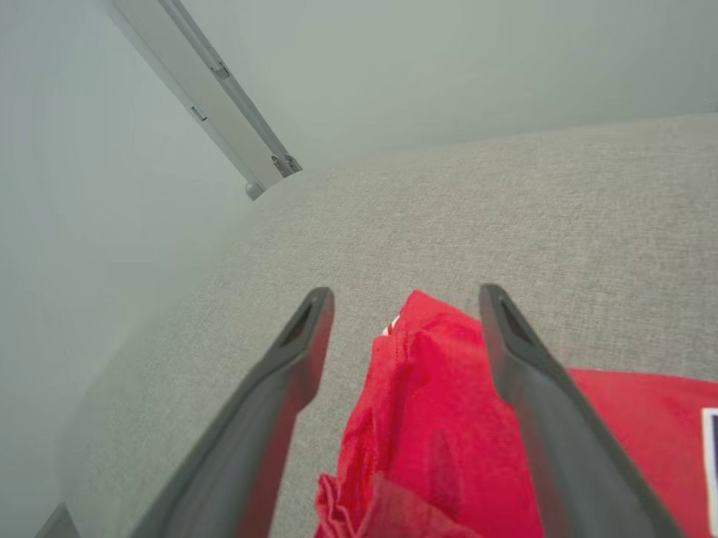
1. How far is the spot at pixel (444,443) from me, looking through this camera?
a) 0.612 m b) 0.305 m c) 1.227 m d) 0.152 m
d)
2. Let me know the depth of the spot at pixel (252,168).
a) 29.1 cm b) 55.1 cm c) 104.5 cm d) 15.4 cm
c)
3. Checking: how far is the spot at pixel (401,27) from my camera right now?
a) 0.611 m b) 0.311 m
a)
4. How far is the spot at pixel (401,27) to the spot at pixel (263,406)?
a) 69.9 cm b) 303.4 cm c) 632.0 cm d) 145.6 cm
a)
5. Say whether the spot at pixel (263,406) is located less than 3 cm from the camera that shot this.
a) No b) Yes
a)
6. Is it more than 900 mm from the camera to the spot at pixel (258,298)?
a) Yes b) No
b)
